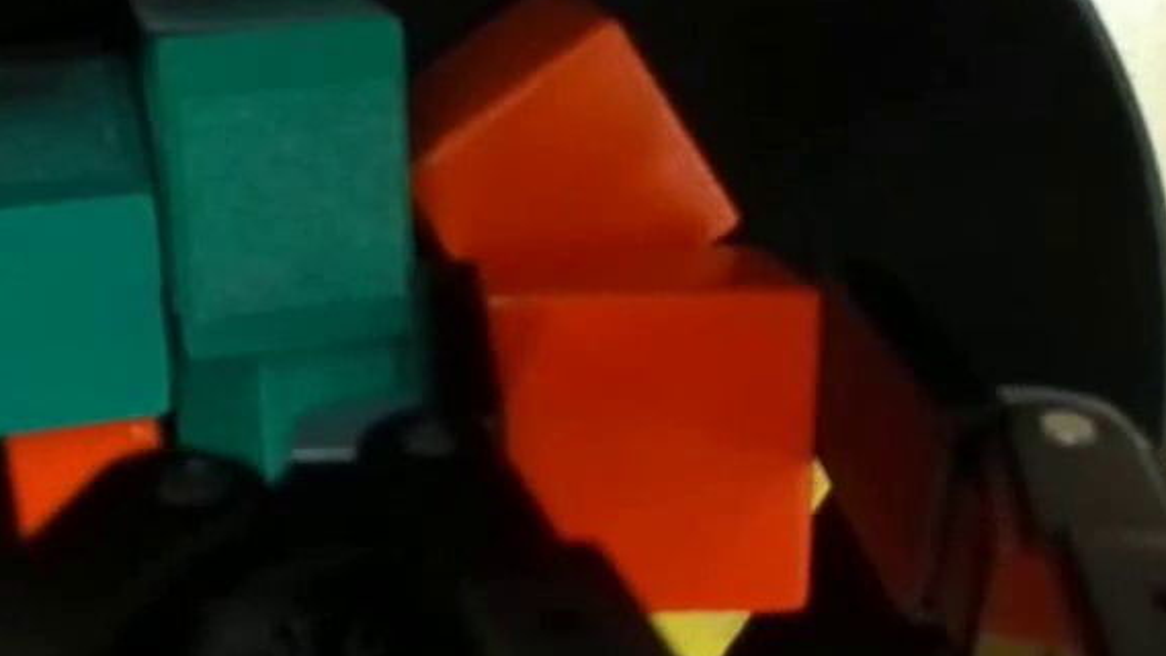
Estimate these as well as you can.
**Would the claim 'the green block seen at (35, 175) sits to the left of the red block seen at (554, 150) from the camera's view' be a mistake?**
No

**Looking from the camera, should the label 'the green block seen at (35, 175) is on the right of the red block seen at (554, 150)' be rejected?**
Yes

